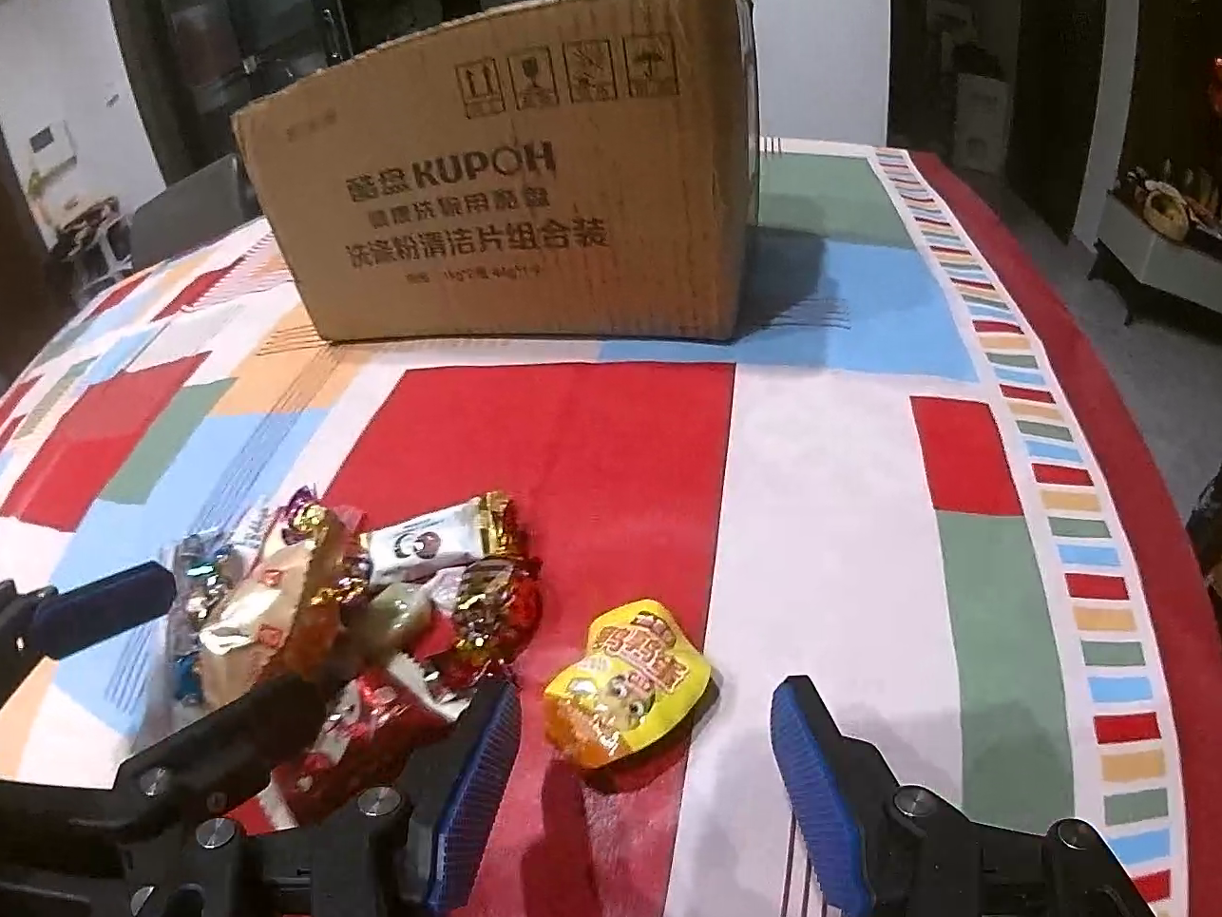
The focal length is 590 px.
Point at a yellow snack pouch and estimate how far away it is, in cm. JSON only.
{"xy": [628, 694], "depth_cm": 13.3}
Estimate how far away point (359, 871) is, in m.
0.06
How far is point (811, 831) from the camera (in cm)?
9.0
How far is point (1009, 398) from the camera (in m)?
0.21
